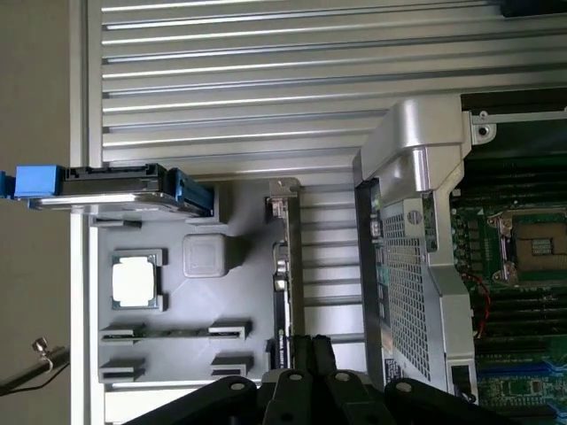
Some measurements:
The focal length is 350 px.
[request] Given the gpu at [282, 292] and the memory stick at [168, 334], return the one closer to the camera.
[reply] The gpu
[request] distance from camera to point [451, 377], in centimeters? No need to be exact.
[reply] 19 cm
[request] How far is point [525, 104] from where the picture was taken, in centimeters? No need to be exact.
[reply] 20 cm
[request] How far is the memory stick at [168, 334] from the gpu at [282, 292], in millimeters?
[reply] 142 mm
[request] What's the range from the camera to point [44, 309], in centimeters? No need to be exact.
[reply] 127 cm
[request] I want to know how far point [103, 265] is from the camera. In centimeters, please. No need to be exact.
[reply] 37 cm
